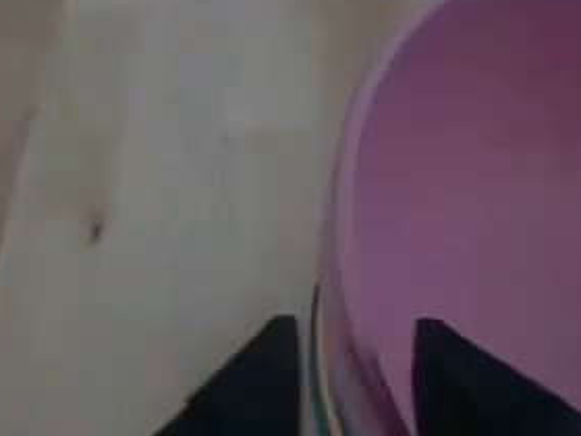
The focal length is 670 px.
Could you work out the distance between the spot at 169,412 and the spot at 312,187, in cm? 10.8
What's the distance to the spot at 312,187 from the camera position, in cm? 28.6
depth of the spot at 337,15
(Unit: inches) 13.2
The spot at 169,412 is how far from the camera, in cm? 24.0
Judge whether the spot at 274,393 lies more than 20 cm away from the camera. nope
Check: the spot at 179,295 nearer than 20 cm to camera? nope
